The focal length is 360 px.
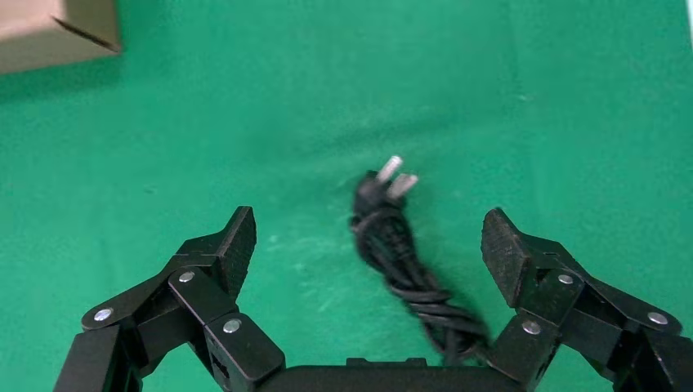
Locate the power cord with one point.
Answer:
[408, 273]

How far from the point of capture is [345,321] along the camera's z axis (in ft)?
0.851

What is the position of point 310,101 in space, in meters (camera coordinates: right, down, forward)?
(-0.027, -0.071, 0.256)

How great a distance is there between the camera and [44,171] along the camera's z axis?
0.290 meters

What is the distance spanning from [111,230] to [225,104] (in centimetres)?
14.0

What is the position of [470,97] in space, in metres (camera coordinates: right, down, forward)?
(0.084, -0.070, 0.241)

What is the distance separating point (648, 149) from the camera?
23.0cm

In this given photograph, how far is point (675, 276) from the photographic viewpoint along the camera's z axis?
0.759ft

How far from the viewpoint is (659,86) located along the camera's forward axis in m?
0.228

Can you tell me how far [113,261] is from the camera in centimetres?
28.5

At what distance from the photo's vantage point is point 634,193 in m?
0.232

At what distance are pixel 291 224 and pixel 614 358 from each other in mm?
203

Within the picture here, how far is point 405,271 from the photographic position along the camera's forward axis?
0.775ft

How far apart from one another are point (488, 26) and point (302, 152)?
0.153 meters

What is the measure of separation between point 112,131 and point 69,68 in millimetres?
63
